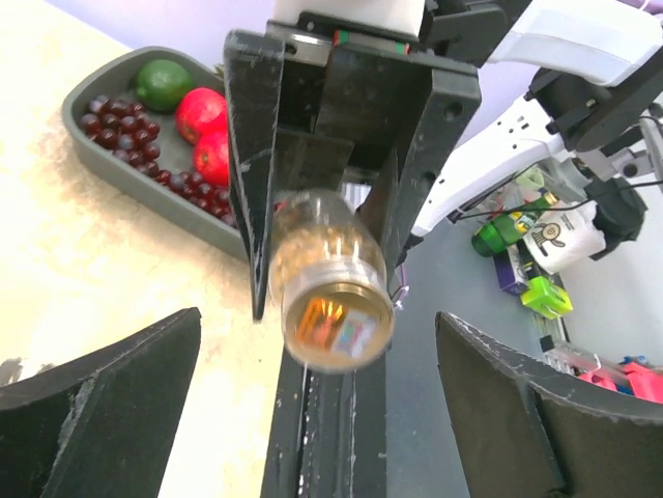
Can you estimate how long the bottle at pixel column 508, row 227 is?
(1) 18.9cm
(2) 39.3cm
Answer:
1
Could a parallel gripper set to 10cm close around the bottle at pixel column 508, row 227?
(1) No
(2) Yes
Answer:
2
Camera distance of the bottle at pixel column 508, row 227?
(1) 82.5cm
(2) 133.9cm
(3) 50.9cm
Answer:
1
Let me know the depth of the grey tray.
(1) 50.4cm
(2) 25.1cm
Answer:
1
